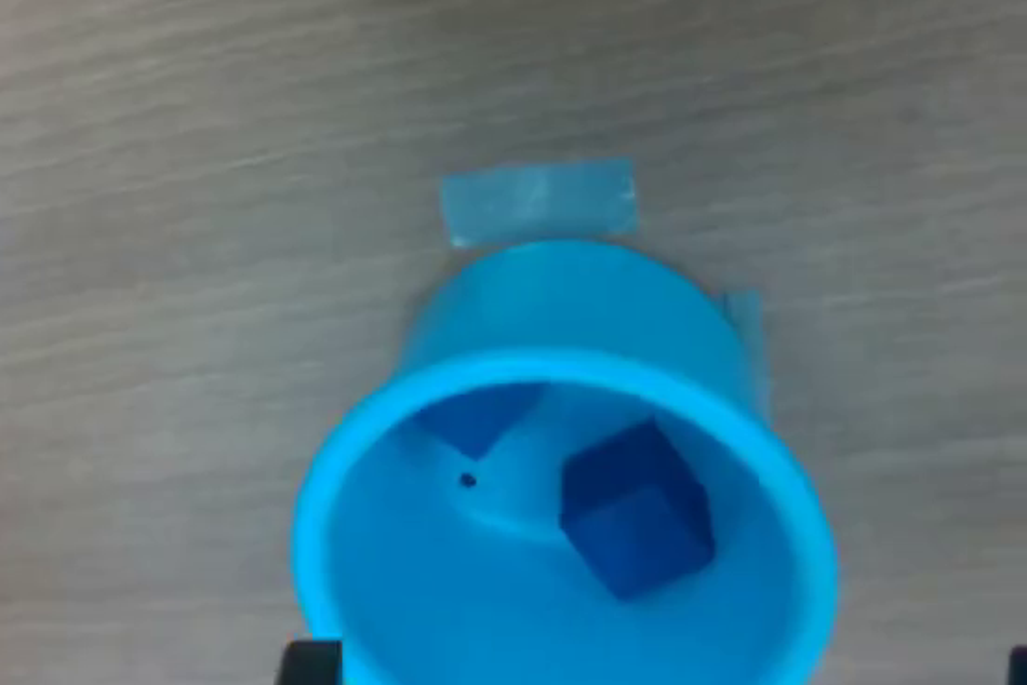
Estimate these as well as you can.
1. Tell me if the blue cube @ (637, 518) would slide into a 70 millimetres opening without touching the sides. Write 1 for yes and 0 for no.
1
